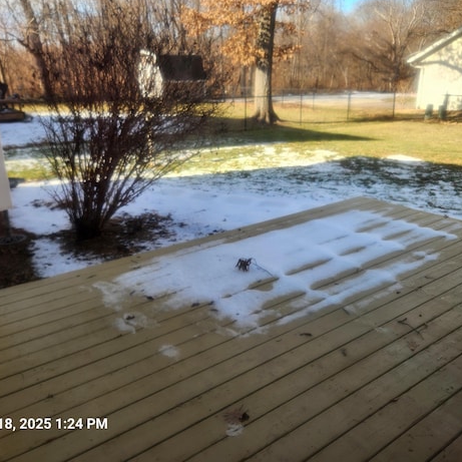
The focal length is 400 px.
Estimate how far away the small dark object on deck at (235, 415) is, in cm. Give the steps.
Edges: (223, 415), (250, 415)
Physical size ~ 9.4 cm
Apparent size = 250 - 223 = 27 px
Distance from the camera = focal length * physical size / apparent size = 400 * 9.4 / 27 = 139.3 cm
